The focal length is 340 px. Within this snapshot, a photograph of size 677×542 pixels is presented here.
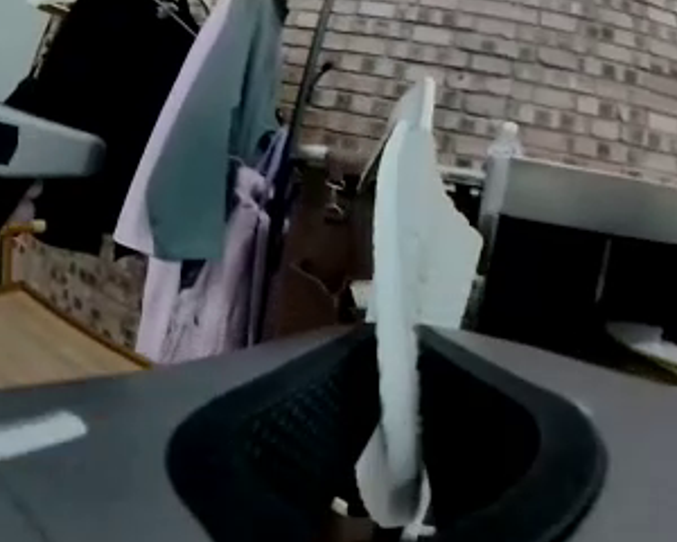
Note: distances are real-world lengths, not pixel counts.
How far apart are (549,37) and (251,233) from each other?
939 mm

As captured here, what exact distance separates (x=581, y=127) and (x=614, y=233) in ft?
1.882

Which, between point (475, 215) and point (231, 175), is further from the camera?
point (231, 175)

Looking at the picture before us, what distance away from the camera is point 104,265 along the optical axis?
1266 mm

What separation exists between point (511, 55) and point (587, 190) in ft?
2.066

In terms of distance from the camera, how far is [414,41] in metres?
0.785

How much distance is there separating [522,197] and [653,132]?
0.745 metres

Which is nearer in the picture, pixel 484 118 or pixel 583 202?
pixel 583 202

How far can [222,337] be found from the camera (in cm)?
64.9

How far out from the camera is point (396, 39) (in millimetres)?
797

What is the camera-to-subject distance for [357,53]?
835mm

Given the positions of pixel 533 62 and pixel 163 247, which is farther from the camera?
pixel 533 62

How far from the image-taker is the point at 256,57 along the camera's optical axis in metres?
0.594

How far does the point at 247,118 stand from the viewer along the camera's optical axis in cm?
66.8

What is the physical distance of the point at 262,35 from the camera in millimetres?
579

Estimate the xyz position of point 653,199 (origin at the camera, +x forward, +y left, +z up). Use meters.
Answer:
(0.325, -0.402, 0.062)

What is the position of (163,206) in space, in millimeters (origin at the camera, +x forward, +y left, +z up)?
(519, 277, 87)
